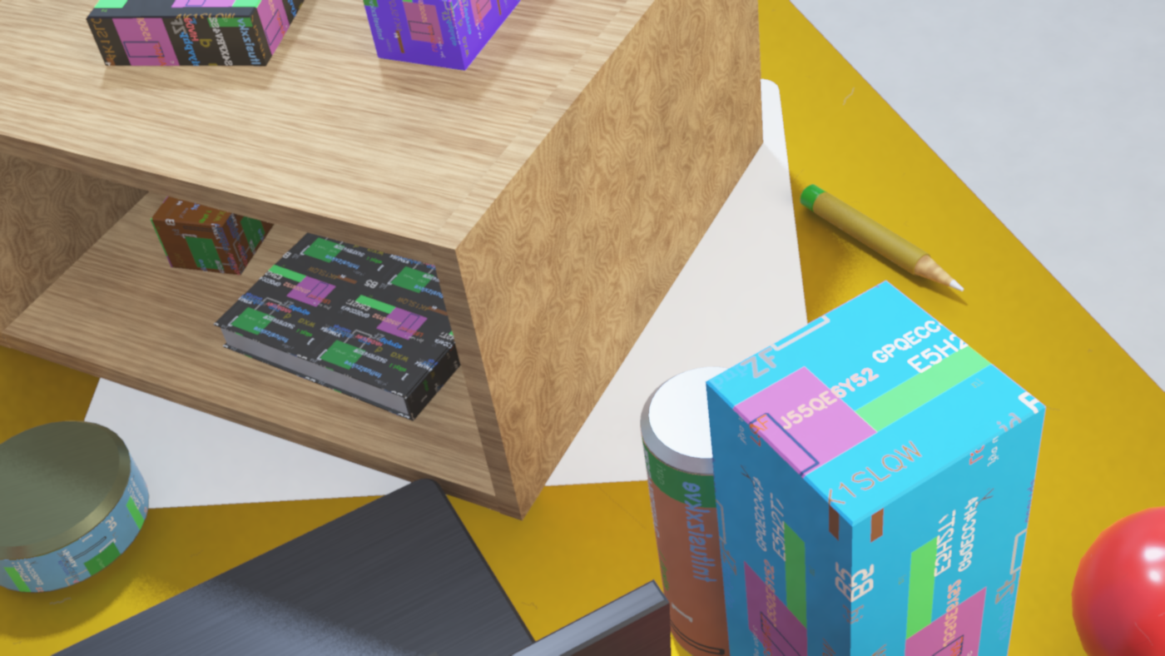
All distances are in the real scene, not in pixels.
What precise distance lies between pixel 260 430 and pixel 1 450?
0.125m

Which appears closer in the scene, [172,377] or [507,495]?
[507,495]

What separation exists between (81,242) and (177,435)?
166mm

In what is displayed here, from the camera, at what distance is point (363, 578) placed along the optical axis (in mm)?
639

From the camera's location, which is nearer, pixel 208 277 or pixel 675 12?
pixel 675 12

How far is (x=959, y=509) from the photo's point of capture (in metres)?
0.431

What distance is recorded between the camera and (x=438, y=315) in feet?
2.403

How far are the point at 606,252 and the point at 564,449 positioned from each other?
0.324 feet

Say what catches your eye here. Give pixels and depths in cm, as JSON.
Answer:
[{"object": "can", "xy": [66, 504], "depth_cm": 66.3}]

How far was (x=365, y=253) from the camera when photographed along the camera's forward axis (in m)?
0.775

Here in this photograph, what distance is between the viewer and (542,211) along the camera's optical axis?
60.8cm

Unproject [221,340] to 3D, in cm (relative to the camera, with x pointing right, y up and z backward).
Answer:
(-19.6, -0.7, -76.6)

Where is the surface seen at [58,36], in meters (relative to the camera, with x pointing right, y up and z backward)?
(-0.262, 0.146, -0.705)

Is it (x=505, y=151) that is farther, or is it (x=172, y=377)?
(x=172, y=377)

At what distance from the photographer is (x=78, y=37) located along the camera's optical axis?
702mm

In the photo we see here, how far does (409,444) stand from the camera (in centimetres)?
69.4

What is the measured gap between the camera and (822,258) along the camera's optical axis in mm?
772
